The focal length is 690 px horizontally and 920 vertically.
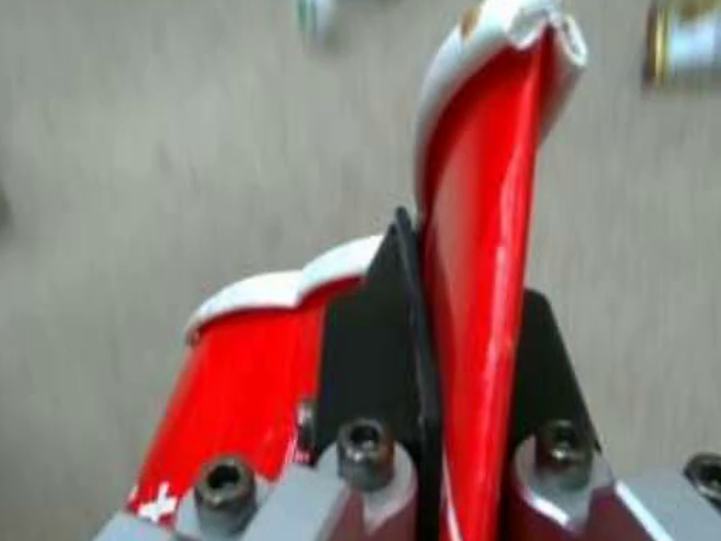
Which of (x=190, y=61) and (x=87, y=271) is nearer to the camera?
(x=87, y=271)

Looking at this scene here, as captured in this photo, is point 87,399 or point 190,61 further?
point 190,61

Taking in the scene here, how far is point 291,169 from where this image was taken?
41.3cm

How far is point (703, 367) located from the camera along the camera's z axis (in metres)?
0.31

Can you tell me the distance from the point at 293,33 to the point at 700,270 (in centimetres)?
31.1

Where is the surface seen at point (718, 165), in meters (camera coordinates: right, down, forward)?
(0.208, -0.045, 0.399)

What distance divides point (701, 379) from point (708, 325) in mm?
28

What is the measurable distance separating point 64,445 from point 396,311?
0.735ft

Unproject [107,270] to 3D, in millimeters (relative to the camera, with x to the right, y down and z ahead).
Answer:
(-132, 0, 366)

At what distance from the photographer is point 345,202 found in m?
0.39

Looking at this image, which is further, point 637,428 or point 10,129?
point 10,129

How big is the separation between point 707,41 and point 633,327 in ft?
0.76

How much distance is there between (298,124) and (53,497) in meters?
0.23

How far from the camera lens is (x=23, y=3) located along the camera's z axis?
56.2 cm

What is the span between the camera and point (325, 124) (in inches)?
17.41

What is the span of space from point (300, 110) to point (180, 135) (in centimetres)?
7.6

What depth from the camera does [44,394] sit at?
0.32 meters

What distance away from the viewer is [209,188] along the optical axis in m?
0.41

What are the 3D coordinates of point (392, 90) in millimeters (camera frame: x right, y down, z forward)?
(21, -89, 464)

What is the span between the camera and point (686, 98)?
1.456 ft

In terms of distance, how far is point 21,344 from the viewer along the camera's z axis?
336 mm

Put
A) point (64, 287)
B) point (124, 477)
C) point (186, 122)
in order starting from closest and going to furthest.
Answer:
point (124, 477)
point (64, 287)
point (186, 122)

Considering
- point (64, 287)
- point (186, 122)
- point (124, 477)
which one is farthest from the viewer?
point (186, 122)
